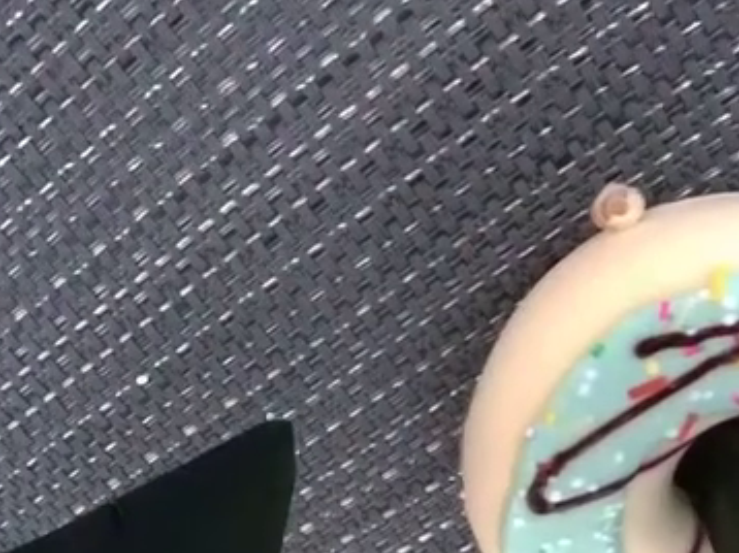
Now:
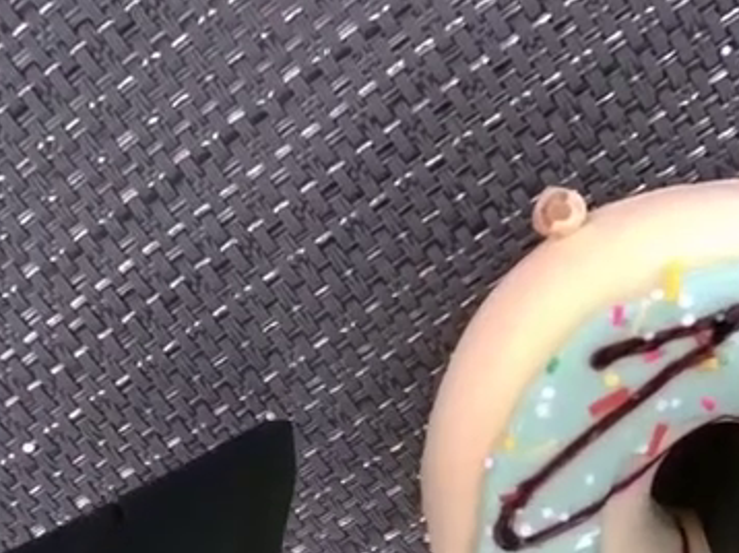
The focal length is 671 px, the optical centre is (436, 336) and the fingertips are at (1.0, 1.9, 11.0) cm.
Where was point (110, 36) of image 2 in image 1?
[162, 29]
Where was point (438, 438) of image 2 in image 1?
[483, 404]
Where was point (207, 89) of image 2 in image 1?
[251, 76]
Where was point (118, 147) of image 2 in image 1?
[173, 132]
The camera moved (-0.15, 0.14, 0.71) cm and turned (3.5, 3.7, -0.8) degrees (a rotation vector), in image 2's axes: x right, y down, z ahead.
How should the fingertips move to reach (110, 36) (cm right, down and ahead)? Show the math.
Match in image 1: (162, 29)
Lens distortion: small
Without the rotation = (162, 29) rotated by (-3.5, -3.7, 0.8) degrees = (122, 65)
Disparity in y = 65 - 36 = 29 px
Pixels from centre = 65 - 336 = -271 px
Depth = (focal length * move down - pixels from centre * move ahead) / disparity = (671 * 0.14 - (-271) * 0.71) / 29 = (93.94 - (-192.41)) / 29 = 286.35 / 29 = 9.9 cm
Right of the camera = (x - centre x) * depth / focal length = (110 - 436) * 9.9 / 671 = -4.8 cm
Down from the camera = (y - centre y) * depth / focal length = (36 - 336) * 9.9 / 671 = -4.4 cm
Offset = (right, down, depth) - fingertips = (-4.8, -4.4, 9.9) - (1.0, 1.9, 11.0) = (-5.8, -6.3, -1.1) cm
Would closing now pinch that exact spot? no
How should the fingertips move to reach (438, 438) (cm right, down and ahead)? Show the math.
Match in image 1: (483, 404)
Lens distortion: small
Without the rotation = (483, 404) rotated by (-3.5, -3.7, 0.8) degrees = (439, 446)
Disparity in y = 446 - 438 = 8 px, too small to triangulate
Depth ≈ 9.5 cm
Right of the camera = (x - centre x) * depth / focal length = (438 - 436) * 9.5 / 671 = 0.0 cm
Down from the camera = (y - centre y) * depth / focal length = (438 - 336) * 9.5 / 671 = 1.4 cm
Offset = (right, down, depth) - fingertips = (0.0, 1.4, 9.5) - (1.0, 1.9, 11.0) = (-1.0, -0.5, -1.5) cm
Would closing now pinch that exact spot? yes
